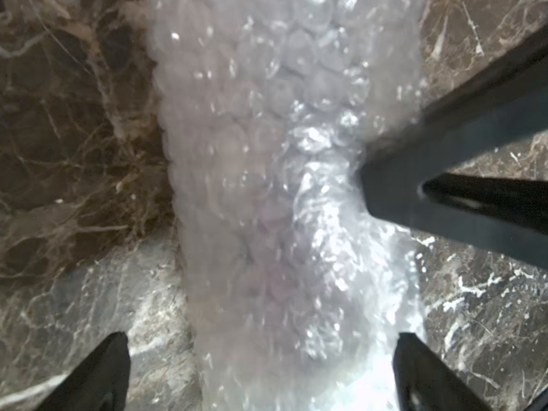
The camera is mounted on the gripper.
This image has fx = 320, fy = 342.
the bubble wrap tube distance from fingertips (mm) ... 79
